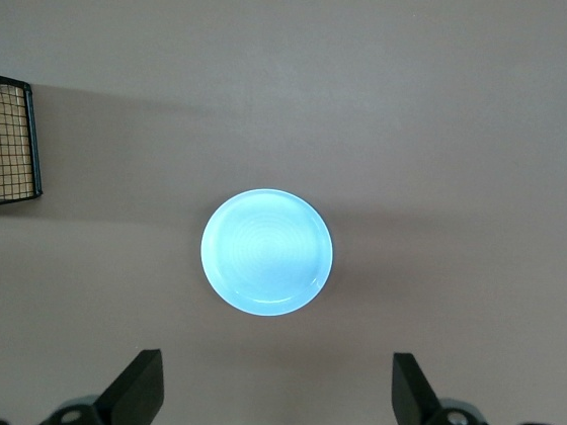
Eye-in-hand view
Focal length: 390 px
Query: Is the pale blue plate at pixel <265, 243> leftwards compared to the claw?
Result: yes
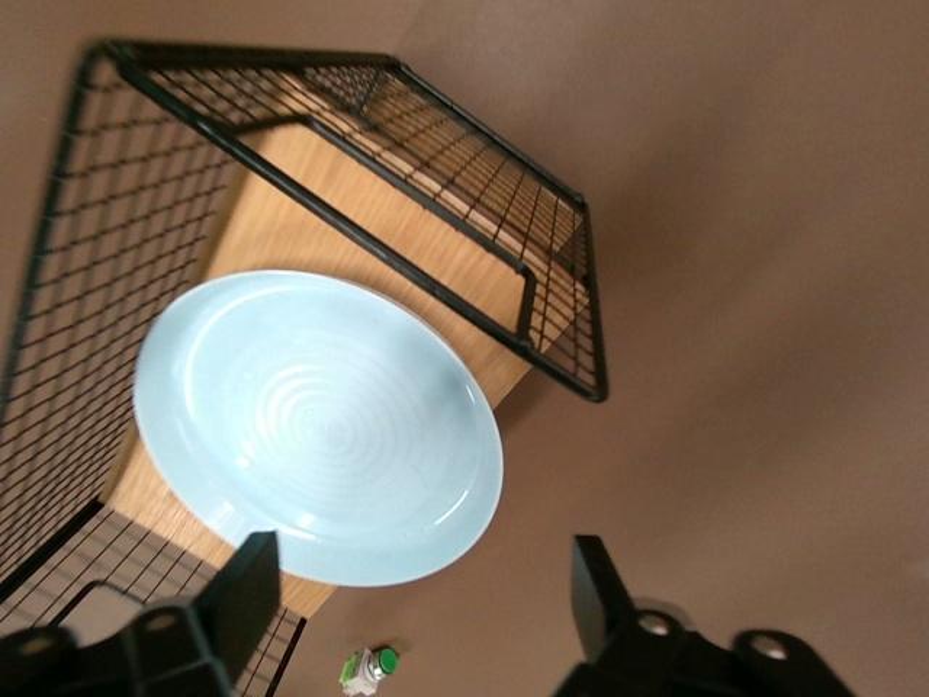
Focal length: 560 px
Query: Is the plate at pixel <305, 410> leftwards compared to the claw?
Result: yes
